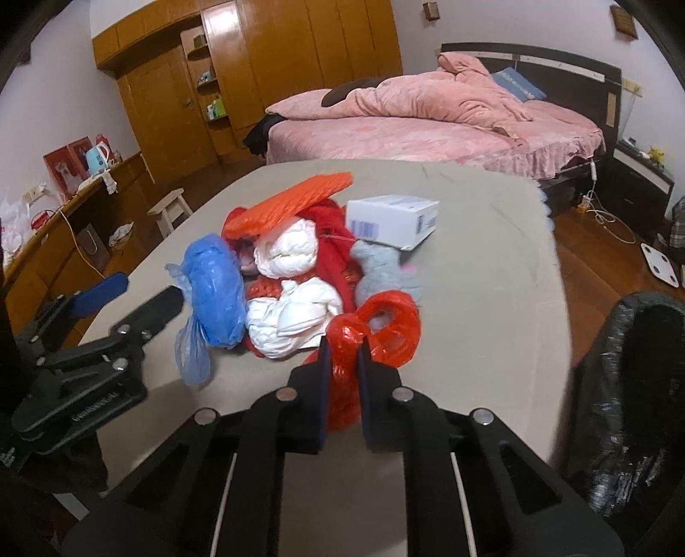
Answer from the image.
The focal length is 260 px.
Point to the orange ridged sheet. (290, 202)
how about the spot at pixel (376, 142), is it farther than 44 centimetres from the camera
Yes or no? Yes.
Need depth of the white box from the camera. 18.7 centimetres from the camera.
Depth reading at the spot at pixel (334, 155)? The camera is 65.2 centimetres from the spot at pixel (334, 155).
